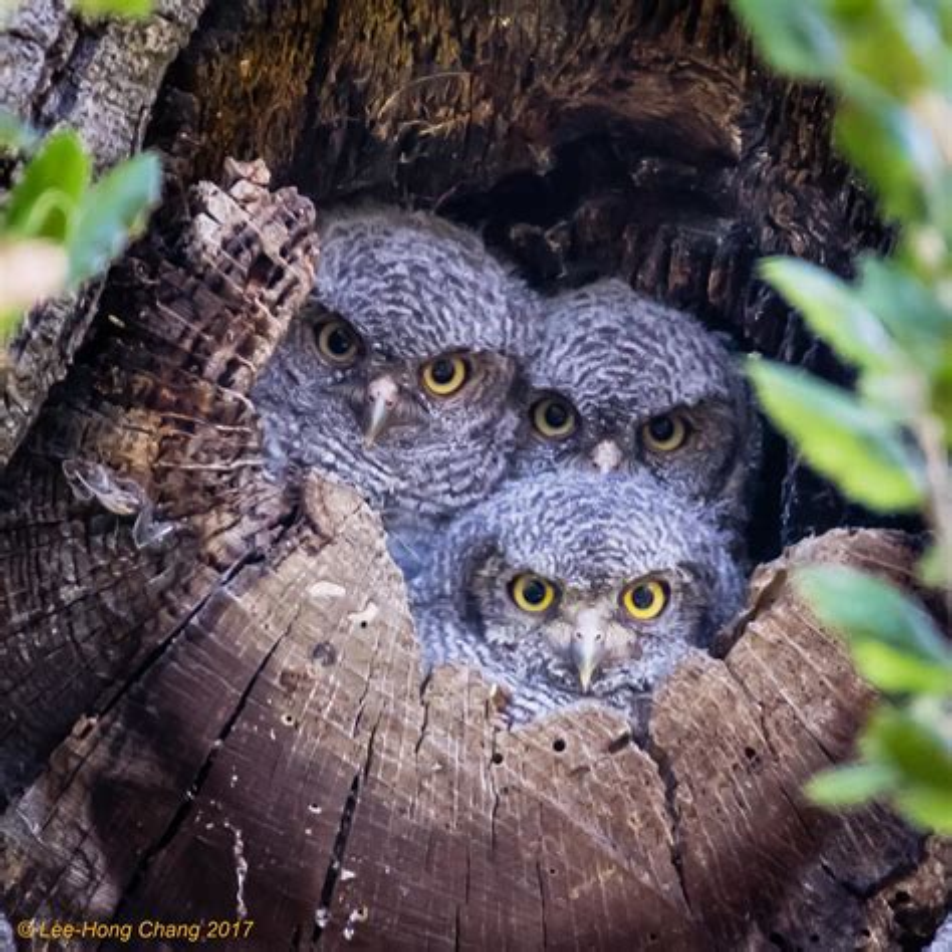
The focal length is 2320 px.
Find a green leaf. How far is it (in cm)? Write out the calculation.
Position in the image: (840, 436)
Endpoints: (750, 360), (920, 505)
Size in the image = √((920 − 750)² + (505 − 360)²) = 223 px
Actual size ≈ 4.0 cm
Distance from the camera = focal length × actual size ÷ size in the image = 2320 × 4.0 ÷ 223 = 41.6 cm
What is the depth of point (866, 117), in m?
0.42
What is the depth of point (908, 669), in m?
0.42
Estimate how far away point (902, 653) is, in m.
0.42
